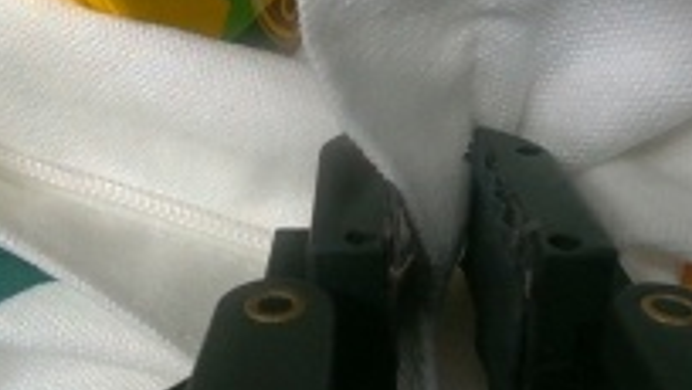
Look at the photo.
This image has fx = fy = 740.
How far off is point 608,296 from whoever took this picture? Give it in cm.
7.0 centimetres
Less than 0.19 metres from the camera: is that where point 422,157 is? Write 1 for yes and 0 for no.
1
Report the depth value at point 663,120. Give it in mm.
93 millimetres
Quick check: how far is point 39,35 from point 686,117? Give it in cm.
9.6 centimetres
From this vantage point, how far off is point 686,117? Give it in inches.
3.7 inches
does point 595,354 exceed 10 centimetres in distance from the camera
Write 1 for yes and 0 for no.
0
